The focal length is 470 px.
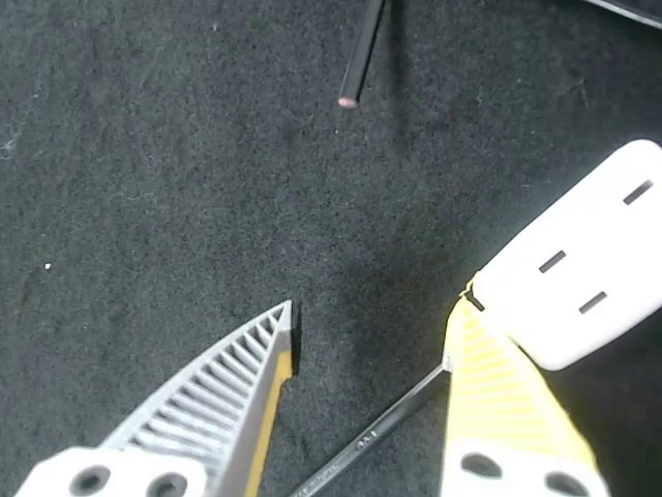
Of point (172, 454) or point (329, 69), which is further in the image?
point (329, 69)

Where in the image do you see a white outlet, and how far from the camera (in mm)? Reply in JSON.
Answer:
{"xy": [579, 259], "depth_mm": 106}

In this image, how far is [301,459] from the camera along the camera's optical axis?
0.466ft

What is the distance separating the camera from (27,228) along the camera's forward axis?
0.582 ft

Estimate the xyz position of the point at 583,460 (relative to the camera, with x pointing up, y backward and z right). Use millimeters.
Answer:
(-34, -74, 41)

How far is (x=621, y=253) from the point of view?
10.3cm

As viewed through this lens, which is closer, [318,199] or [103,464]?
[103,464]

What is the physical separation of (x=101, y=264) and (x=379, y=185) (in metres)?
0.10

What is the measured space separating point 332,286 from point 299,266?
12 mm

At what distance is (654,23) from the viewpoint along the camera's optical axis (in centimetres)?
11.7

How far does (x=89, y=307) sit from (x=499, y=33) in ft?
0.52

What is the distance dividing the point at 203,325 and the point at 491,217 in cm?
9.5

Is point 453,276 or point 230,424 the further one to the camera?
point 453,276

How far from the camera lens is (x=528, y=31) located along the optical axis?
12.6 cm

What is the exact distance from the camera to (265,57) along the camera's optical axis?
149mm

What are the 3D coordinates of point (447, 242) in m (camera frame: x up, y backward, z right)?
(0.000, -0.131, 0.035)

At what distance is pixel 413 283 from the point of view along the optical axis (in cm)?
13.3

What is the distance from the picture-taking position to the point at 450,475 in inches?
2.82
